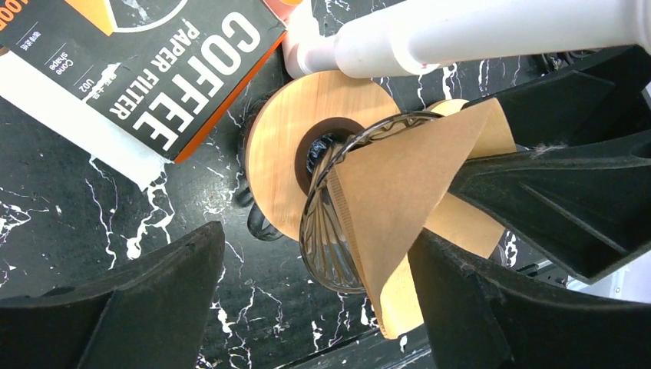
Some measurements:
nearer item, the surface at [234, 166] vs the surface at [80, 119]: The surface at [80, 119].
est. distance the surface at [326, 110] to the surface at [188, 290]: 0.143 m.
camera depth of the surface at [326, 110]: 0.215 m.
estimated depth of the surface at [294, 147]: 0.213 m.
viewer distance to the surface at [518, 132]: 0.207 m.
